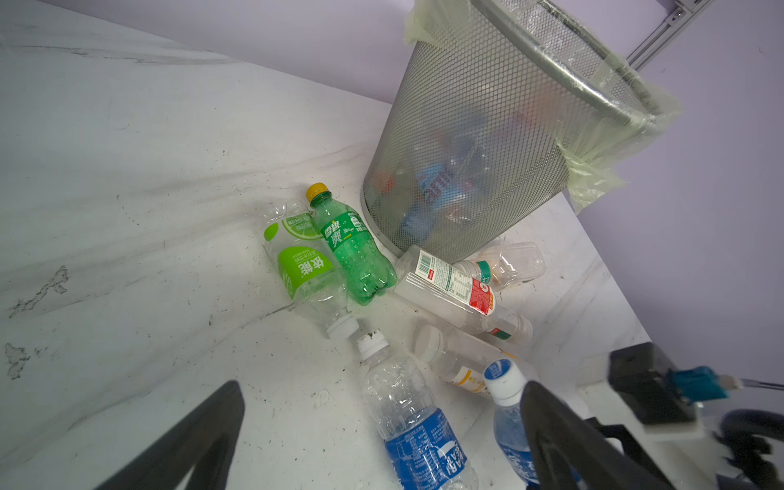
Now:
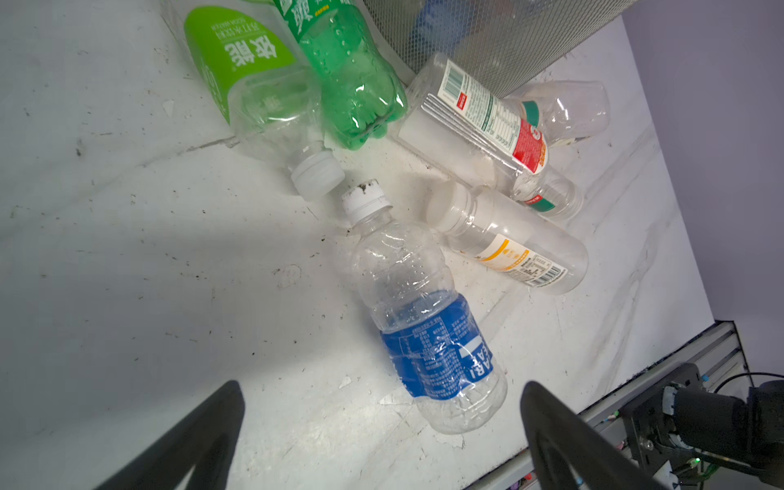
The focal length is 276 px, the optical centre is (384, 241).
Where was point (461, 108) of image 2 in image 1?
[430, 279]
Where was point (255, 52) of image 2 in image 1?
[312, 266]
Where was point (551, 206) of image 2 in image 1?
[508, 335]
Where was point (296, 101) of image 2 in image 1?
[333, 288]
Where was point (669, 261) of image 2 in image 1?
hidden
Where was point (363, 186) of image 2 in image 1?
[370, 334]
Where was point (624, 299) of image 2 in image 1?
hidden
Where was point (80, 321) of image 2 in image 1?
hidden
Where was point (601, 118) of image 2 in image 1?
[538, 266]
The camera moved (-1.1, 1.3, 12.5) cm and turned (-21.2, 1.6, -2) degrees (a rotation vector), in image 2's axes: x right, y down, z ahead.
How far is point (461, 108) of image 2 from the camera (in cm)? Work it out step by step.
Match in image 1: (430, 279)
Lens distortion: small, but non-square pixels can throw off triangulation
Estimated depth ≈ 21.1 cm
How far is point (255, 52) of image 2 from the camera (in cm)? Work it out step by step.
Match in image 1: (312, 266)
Lens distortion: small, but non-square pixels can throw off triangulation
Estimated depth ≈ 15.4 cm
